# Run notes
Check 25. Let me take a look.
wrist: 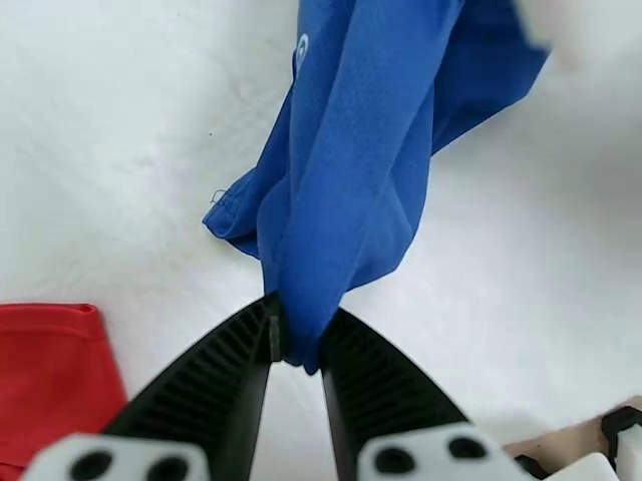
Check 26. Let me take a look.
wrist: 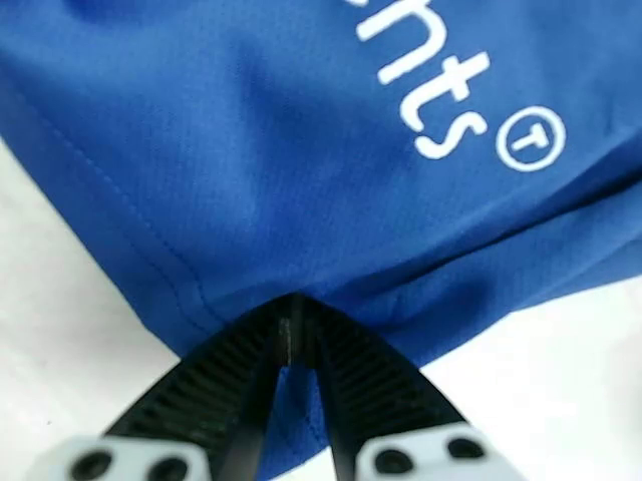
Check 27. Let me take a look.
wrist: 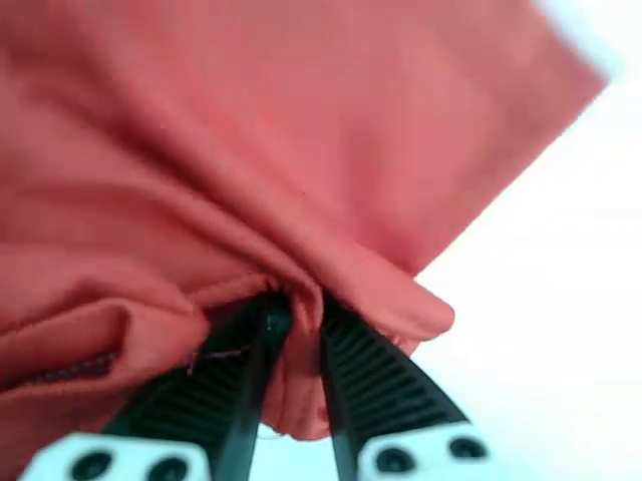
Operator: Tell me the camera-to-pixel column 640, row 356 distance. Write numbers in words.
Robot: Sixteen centimetres
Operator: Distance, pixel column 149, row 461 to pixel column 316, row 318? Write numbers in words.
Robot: Five centimetres
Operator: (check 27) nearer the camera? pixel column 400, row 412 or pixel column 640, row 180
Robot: Pixel column 400, row 412
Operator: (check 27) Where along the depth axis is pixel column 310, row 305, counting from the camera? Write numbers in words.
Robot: Twelve centimetres
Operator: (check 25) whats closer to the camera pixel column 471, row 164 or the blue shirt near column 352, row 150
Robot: The blue shirt near column 352, row 150
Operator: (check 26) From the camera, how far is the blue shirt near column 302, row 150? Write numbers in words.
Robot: Eleven centimetres
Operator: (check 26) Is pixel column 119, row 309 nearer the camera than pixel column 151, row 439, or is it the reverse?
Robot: Pixel column 151, row 439
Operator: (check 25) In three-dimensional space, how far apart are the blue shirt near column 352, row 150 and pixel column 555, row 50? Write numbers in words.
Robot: Eleven centimetres
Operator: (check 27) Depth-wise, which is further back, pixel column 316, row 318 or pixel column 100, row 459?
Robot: Pixel column 316, row 318
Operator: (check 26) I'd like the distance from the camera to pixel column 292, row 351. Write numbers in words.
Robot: Twelve centimetres
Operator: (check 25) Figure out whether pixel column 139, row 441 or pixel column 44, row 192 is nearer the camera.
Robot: Pixel column 139, row 441
